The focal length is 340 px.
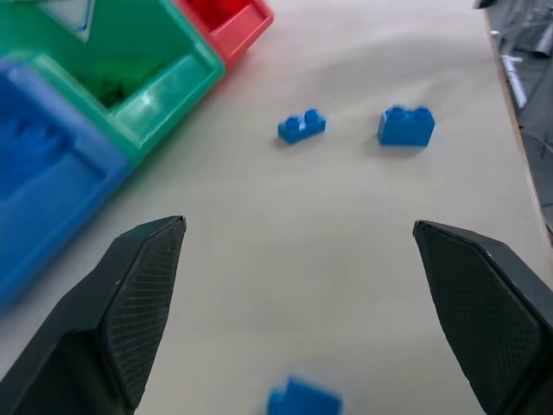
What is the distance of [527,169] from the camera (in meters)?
0.201

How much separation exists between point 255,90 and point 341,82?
2.89 inches

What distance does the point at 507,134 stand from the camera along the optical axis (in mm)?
225

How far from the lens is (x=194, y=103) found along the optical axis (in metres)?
0.232

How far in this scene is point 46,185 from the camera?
15.0 centimetres

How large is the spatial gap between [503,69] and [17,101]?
351 millimetres

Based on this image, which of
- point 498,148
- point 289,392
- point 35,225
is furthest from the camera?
point 498,148

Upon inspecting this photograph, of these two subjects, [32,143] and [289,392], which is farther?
[32,143]

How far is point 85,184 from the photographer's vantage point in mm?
162

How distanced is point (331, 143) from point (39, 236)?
0.173 meters

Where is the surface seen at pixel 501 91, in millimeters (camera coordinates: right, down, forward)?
(178, -92, 264)

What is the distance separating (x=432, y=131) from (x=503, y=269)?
18.9 centimetres

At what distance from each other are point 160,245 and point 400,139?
0.188 meters

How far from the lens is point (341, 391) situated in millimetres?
118

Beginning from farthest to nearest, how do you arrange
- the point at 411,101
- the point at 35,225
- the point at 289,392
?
the point at 411,101 → the point at 35,225 → the point at 289,392

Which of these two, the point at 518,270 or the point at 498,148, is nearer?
the point at 518,270

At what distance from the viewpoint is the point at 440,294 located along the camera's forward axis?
86 millimetres

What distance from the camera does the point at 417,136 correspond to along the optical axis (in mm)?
220

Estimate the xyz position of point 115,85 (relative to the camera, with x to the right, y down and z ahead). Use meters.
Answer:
(-0.120, -0.093, 0.256)

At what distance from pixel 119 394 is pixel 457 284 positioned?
75 millimetres

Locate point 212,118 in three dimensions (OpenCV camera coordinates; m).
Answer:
(-0.048, -0.068, 0.260)

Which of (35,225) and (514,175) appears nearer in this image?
(35,225)

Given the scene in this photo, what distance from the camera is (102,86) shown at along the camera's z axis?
26.0cm
